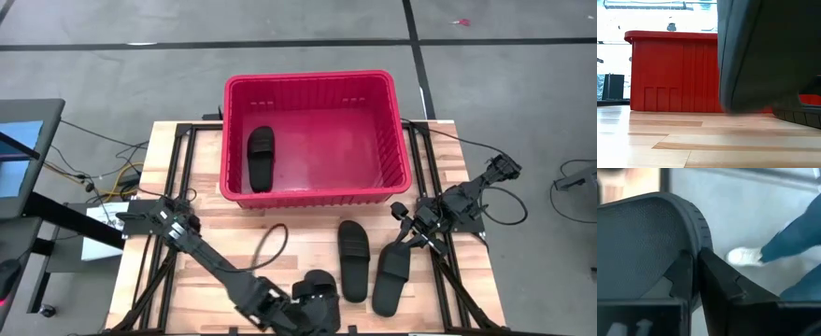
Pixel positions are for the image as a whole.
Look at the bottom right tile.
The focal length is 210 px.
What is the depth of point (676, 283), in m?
0.068
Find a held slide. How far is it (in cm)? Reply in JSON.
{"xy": [599, 259], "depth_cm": 16.2}
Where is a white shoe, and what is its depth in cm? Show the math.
Location: (746, 255)
Endpoints: (725, 256), (761, 256)
Size in the image = 761 - 725 = 36 px
Real size ≈ 21.3 cm
Distance from the camera = focal length * real size / size in the image = 210 * 21.3 / 36 = 124.2 cm
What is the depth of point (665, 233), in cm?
13.0
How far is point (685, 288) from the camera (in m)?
0.065
